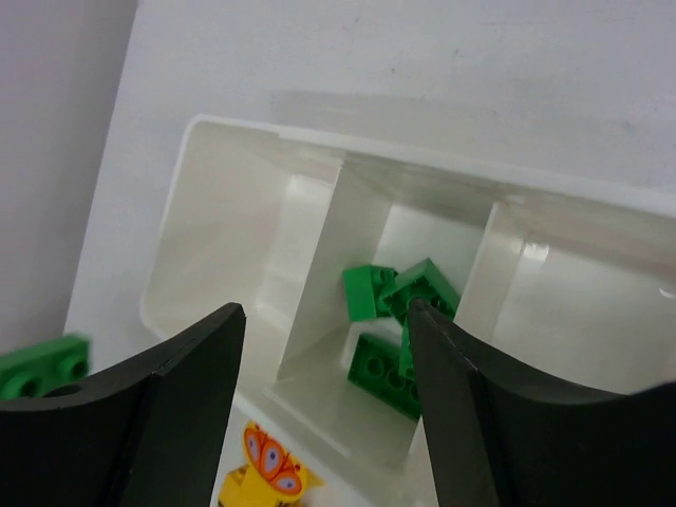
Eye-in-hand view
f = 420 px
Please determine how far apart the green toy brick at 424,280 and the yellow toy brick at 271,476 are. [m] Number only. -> 0.170
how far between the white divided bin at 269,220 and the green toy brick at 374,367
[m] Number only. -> 0.142
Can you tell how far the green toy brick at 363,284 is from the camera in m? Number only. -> 0.233
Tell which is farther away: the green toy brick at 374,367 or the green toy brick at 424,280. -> green toy brick at 374,367
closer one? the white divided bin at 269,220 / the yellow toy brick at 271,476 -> yellow toy brick
